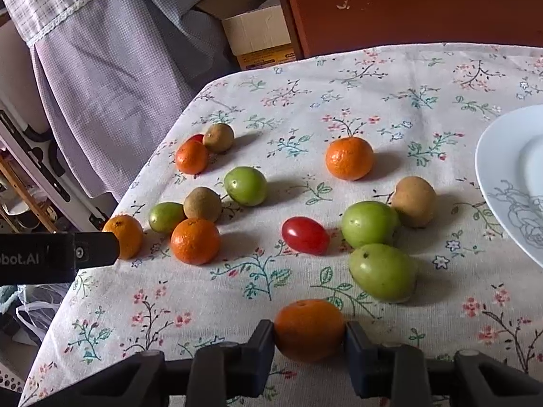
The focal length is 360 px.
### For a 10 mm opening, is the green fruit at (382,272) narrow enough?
nope

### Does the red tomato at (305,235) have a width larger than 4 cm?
nope

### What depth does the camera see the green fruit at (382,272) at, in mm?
166 mm

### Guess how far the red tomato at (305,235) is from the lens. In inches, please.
8.0 in

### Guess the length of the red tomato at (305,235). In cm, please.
3.1 cm

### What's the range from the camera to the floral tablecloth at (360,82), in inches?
13.1 in

